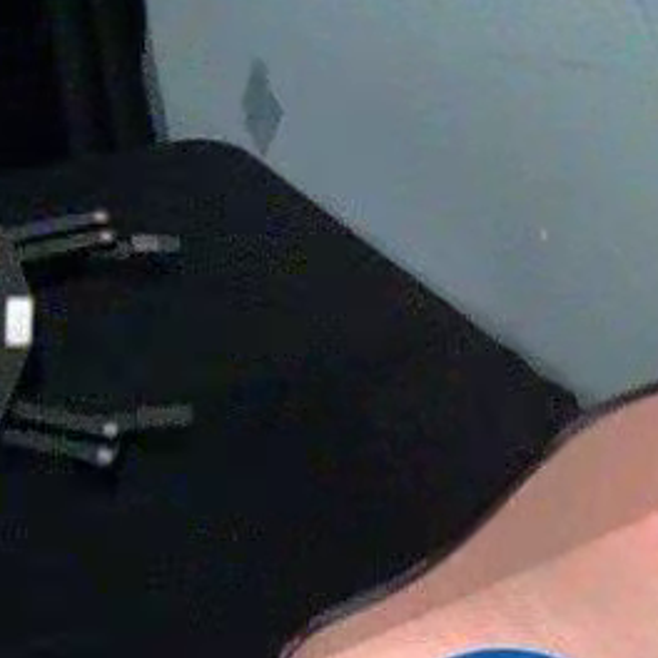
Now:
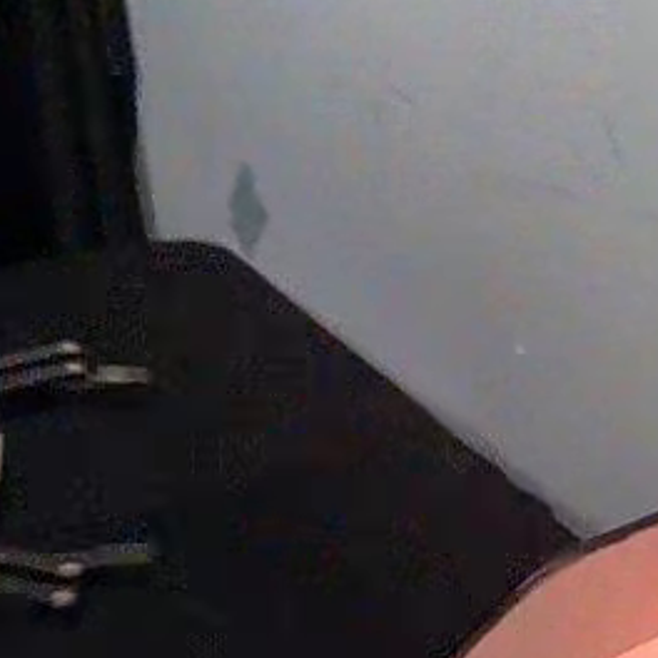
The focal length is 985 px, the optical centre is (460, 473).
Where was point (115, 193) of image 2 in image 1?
[124, 93]
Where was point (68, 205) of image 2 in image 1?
[77, 106]
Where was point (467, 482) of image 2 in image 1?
[490, 370]
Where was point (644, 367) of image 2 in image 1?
out of view
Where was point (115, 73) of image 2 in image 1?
out of view
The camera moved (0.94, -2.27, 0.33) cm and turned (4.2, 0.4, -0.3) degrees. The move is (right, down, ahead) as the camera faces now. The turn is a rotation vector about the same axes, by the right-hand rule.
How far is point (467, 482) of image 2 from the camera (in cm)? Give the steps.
Same point in image 1: (490, 370)
Lens distortion: small
Without the rotation = (490, 370) rotated by (-4.2, -0.4, 0.3) degrees = (483, 443)
Parallax in y = 443 - 482 = -39 px
Pixels from centre = 443 - 473 = -30 px
Depth = (focal length * move down - pixels from centre * move ahead) / parallax = (985 * (-2.27) - (-30) * 0.33) / (-39) = (-2235.95 - (-9.9)) / (-39) = -2226.05 / (-39) = 57.1 cm
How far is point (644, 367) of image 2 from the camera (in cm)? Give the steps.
Same point in image 1: out of view, so can't triangulate
Estimated depth: about 46.2 cm
